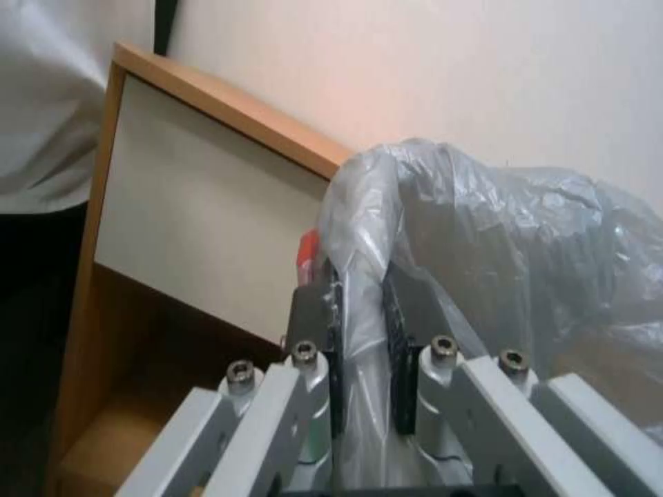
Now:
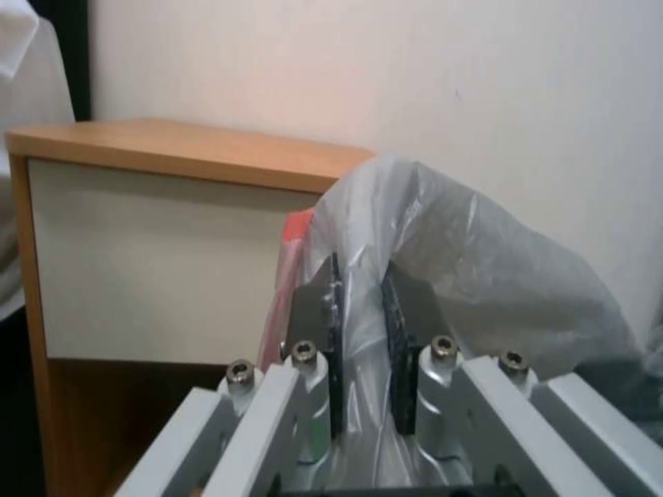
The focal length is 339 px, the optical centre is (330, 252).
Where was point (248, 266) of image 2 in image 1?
[298, 247]
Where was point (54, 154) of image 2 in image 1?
[152, 77]
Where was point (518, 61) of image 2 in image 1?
[572, 153]
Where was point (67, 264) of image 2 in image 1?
[134, 181]
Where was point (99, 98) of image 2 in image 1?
[177, 42]
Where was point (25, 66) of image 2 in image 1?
out of view
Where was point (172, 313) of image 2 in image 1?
[217, 264]
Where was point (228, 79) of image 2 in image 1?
[299, 68]
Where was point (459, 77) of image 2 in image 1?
[513, 147]
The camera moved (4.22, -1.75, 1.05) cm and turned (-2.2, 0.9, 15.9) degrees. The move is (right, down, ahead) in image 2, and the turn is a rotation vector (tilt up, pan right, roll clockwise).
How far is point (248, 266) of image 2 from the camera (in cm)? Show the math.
Match in image 1: (298, 247)
Lens distortion: small
With the camera's turn undone = (298, 247) rotated by (2.2, -0.9, -15.9) degrees = (291, 244)
Shift in x = 291 - 248 = 43 px
Pixels from centre = 291 - 330 = -39 px
Depth = (focal length * move right - pixels from centre * move ahead) / shift = (339 * 4.22 - (-39) * 1.05) / 43 = (1430.58 - (-40.95)) / 43 = 1471.53 / 43 = 34.2 cm
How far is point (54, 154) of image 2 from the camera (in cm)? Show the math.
Match in image 1: (152, 77)
Lens distortion: small, but non-square pixels can throw off triangulation
Depth ~ 28.4 cm
